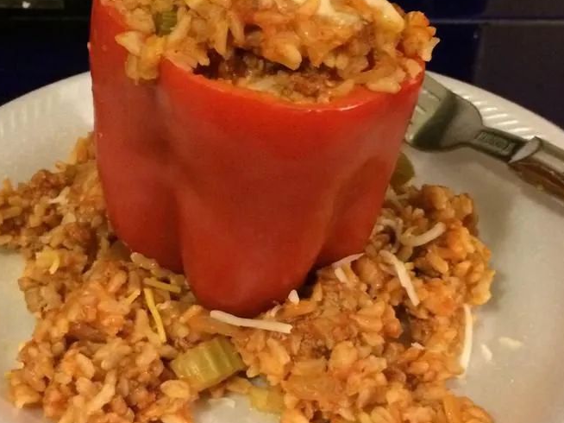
Q1. Looking at this picture, how long is the shredded cheese @ x=251, y=322?
A1. 23mm

Q2. Find the depth of the stuffed red bell pepper @ x=247, y=101.
A2. 361mm

Q3. Would a 30mm slot accommodate the celery piece @ x=208, y=363 widthwise? (Y/N)
A3. Y

Q4. Does a 40mm opening suffice to grasp the red bell pepper @ x=236, y=173 across its width? (Y/N)
A4. N

